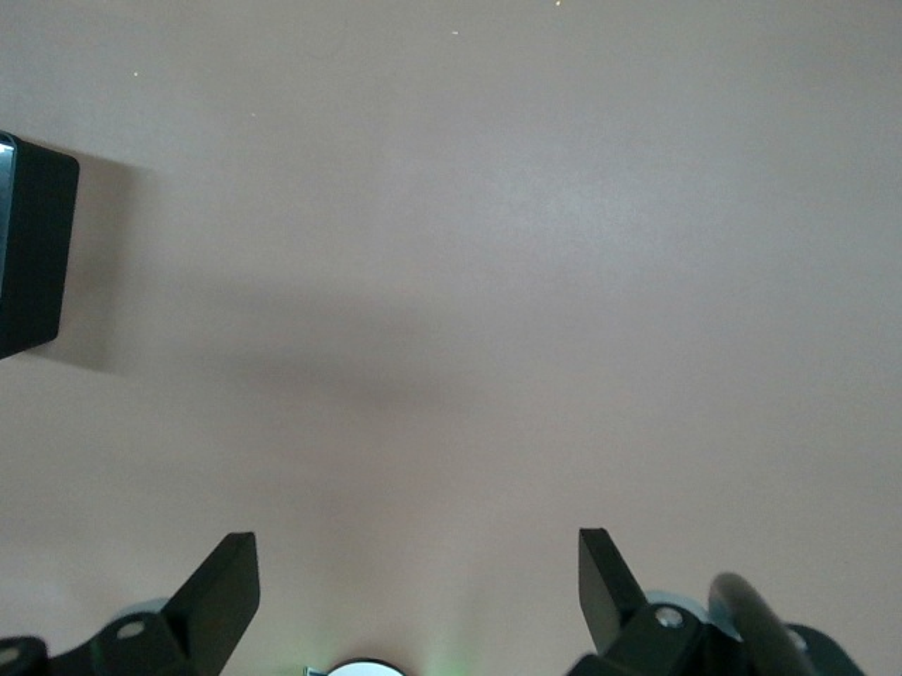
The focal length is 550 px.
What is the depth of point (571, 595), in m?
0.70
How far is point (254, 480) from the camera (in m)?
0.69
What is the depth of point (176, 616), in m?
0.11
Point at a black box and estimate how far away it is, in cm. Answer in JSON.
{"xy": [38, 176], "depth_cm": 55.5}
